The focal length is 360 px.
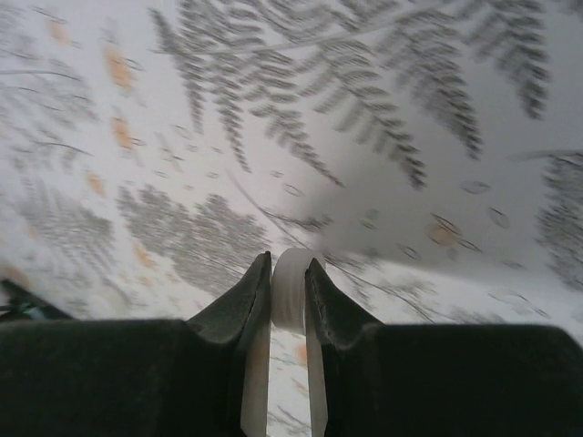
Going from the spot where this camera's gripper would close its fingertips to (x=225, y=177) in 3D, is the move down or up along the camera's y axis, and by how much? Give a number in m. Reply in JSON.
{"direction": "up", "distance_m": 0.037}

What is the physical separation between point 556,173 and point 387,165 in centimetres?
4.7

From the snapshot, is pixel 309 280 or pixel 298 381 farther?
pixel 298 381

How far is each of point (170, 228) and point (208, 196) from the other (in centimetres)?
4.8

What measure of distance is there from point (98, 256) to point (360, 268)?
23.5 cm

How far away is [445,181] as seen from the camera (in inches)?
4.46

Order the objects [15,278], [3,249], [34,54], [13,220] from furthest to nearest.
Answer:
[15,278] → [3,249] → [13,220] → [34,54]

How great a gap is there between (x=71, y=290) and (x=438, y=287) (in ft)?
1.264

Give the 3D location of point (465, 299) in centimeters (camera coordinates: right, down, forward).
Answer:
(6.4, 3.0, 13.2)

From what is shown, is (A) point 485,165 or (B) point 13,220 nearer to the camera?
(A) point 485,165

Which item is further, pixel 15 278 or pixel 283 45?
pixel 15 278

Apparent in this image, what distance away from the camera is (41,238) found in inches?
13.48

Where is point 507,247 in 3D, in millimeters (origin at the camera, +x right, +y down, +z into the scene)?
(69, 10, 114)

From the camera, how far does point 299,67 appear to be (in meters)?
0.119

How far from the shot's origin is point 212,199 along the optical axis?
0.584ft

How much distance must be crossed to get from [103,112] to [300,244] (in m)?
0.125

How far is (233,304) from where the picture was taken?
0.301 feet

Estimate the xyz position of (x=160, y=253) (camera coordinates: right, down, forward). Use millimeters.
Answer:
(-87, 24, 234)

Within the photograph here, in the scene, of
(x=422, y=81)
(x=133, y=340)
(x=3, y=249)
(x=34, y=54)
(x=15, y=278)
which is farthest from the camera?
(x=15, y=278)

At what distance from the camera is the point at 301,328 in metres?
0.131

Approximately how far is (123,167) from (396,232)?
157mm

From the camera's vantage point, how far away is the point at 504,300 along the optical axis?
0.124m

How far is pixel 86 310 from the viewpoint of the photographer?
389 millimetres

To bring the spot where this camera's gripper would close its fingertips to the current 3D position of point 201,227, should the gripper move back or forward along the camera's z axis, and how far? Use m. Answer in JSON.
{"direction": "forward", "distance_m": 0.046}

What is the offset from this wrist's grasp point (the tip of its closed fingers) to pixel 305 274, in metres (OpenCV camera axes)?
(0.006, 0.001, -0.025)

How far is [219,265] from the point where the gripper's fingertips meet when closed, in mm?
70

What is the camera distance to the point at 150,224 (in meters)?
0.221
